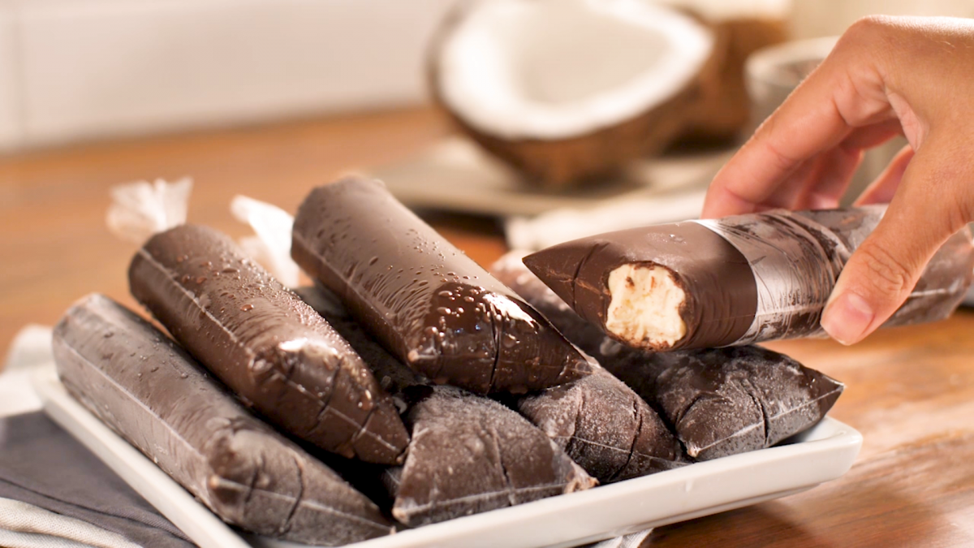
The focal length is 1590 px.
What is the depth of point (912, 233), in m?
0.50
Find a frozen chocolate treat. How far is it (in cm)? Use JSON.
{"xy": [698, 379], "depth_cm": 49.6}
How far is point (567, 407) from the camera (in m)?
0.47
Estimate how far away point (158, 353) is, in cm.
49.5
